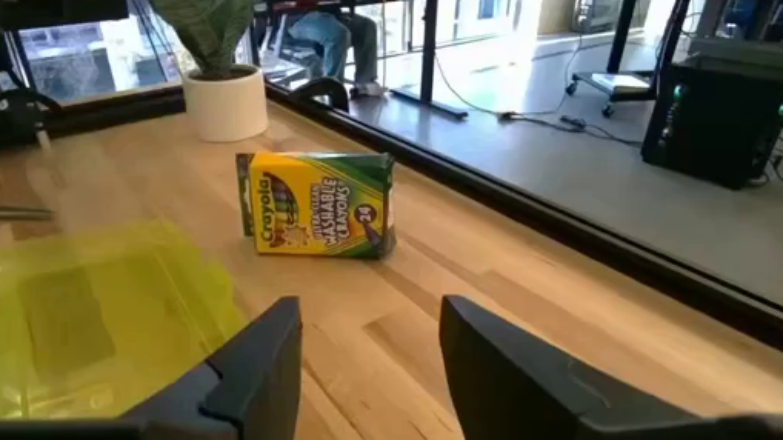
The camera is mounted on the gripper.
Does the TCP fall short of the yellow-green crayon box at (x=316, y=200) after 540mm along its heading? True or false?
false

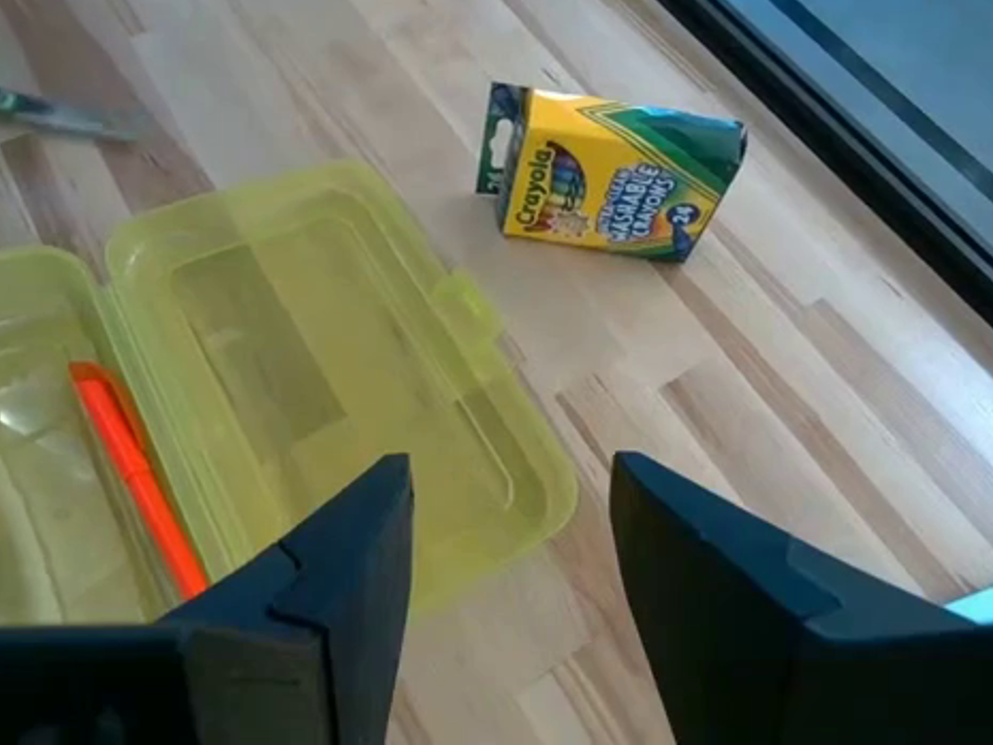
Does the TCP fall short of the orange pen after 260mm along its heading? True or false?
false

